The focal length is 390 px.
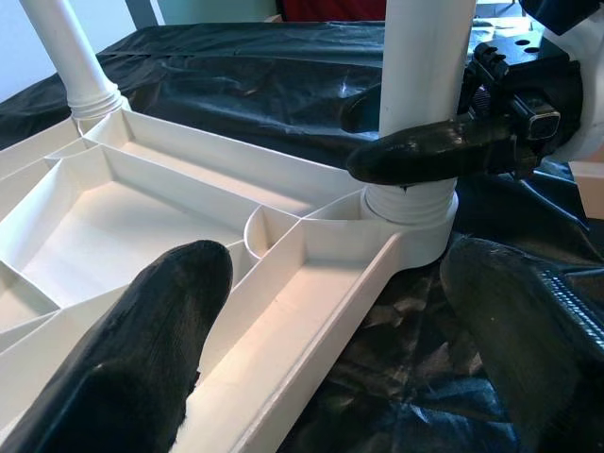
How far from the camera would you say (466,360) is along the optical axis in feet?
0.58

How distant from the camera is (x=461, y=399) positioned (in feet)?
0.54

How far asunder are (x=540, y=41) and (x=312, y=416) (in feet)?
0.63

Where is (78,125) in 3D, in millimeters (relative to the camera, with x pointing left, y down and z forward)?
(196, -85, 322)

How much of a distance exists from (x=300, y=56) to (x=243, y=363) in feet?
1.20

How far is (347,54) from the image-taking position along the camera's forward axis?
1.394 ft

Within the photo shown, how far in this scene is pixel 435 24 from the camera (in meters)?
0.15

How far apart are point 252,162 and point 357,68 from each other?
0.637ft

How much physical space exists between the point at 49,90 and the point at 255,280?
0.43 metres

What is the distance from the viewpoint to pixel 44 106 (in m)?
0.41

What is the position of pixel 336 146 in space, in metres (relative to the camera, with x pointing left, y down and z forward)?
(-0.021, -0.063, 0.305)

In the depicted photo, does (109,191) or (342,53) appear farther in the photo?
(342,53)

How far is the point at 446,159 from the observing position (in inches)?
6.65

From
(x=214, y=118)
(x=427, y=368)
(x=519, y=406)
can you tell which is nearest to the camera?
(x=519, y=406)

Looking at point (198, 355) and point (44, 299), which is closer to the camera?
point (198, 355)

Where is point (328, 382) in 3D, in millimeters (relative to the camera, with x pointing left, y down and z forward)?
(-9, 72, 176)

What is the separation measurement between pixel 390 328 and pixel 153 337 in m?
0.15

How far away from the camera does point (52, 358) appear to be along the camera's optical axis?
6.63 inches

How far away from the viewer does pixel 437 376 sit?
173mm

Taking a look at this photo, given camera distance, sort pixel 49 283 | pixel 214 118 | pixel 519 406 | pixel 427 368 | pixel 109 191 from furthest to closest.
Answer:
pixel 214 118 → pixel 109 191 → pixel 49 283 → pixel 427 368 → pixel 519 406

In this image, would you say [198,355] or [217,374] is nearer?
[198,355]

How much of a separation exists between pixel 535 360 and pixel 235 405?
5.29 inches

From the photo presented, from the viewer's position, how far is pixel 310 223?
21.5cm
